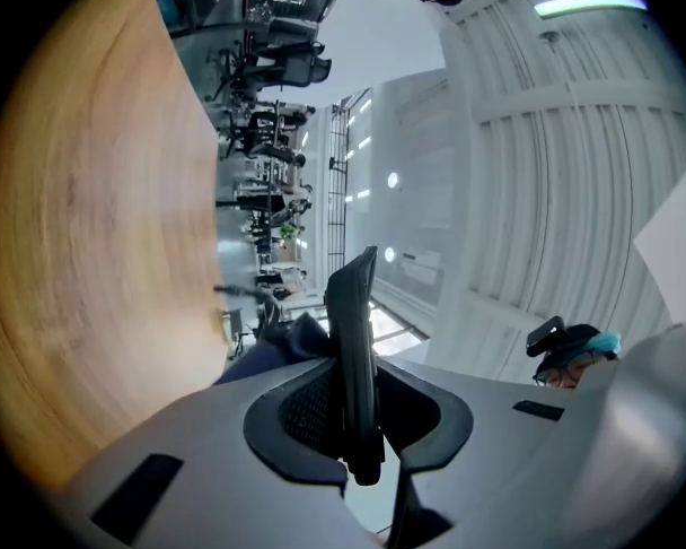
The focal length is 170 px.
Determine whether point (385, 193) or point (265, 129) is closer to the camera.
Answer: Point (265, 129), by the look of it.
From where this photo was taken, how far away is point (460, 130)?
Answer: About 1.18 m from the camera.
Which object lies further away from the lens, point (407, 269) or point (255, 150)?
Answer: Point (407, 269) sits farther back.
